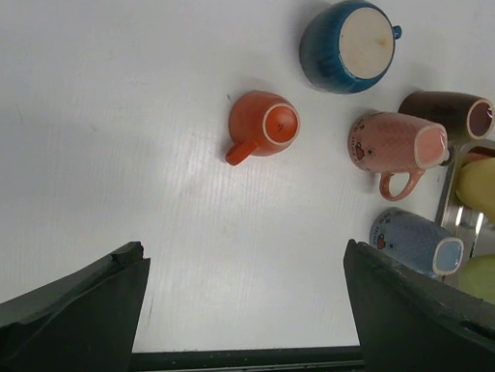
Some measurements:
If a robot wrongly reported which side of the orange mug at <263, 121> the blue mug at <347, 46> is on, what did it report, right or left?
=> Left.
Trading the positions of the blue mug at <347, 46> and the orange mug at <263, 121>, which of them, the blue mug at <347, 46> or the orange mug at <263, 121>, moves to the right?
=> The orange mug.
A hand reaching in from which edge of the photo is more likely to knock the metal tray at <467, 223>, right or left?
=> Right.
